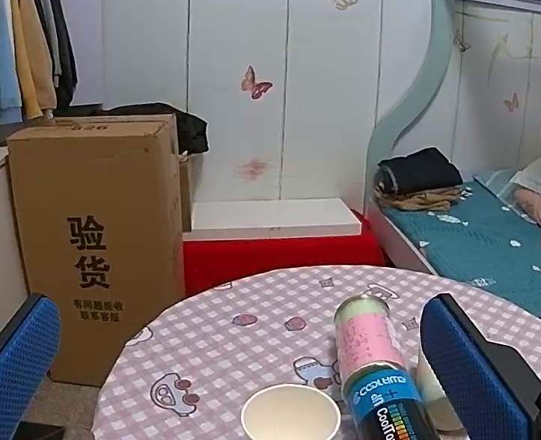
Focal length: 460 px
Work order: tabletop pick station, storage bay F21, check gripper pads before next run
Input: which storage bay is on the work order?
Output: Bay F21
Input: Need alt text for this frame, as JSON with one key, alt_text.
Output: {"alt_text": "Gripper view of cans and cups on a checked tablecloth, with a cardboard box and a bed behind"}
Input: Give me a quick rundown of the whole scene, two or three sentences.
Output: A round table with a checked, cartoon-print cover sits in a bedroom-like space, with a pink can, a blue and black can and pale cups on it. Behind it are a tall brown cardboard box, a white slab over red cloth, and a bed with teal bedding. Blue textured gripper fingers show at both lower edges.
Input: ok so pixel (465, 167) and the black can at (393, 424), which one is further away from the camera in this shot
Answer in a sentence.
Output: When pixel (465, 167) and the black can at (393, 424) are compared by camera distance, the farther is pixel (465, 167).
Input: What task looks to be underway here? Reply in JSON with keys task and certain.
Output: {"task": "probably handling the cans and cups on the table", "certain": false}
